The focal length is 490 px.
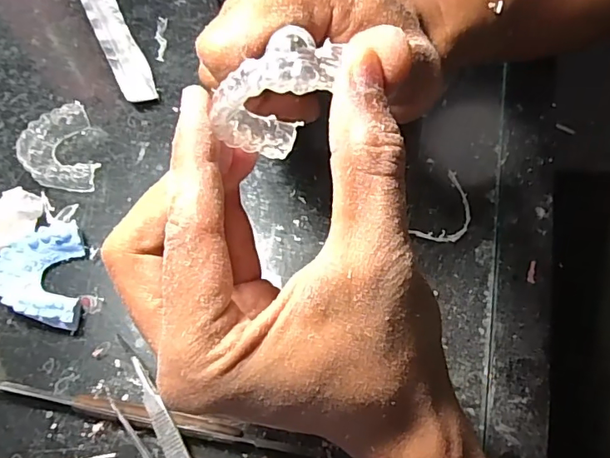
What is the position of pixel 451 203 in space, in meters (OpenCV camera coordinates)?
(0.089, -0.014, 0.296)

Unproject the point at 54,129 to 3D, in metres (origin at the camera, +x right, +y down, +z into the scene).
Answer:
(-0.151, -0.059, 0.314)

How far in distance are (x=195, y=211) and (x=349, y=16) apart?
98 mm

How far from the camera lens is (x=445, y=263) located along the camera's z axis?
0.280 meters

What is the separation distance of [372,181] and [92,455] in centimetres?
20.6

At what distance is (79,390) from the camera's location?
0.842ft

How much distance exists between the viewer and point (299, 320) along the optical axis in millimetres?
144

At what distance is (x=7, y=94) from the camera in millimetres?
333

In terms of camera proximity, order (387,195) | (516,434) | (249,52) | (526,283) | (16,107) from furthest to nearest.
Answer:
(16,107) > (526,283) > (516,434) > (249,52) > (387,195)

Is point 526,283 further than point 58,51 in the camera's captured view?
No

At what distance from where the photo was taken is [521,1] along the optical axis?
262 mm

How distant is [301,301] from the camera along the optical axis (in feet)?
0.475

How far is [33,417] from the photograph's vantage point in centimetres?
25.4

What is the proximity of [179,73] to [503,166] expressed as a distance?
0.216m

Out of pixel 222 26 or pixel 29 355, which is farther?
pixel 29 355

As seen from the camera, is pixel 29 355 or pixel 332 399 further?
pixel 29 355

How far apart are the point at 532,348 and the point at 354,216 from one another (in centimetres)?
17.9

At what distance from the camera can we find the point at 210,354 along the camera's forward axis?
14.1cm

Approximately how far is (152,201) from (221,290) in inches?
1.68

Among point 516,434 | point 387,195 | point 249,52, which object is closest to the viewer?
point 387,195

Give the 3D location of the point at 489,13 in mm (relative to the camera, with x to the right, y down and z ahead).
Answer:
(93, -106, 252)

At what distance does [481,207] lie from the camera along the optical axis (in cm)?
29.5
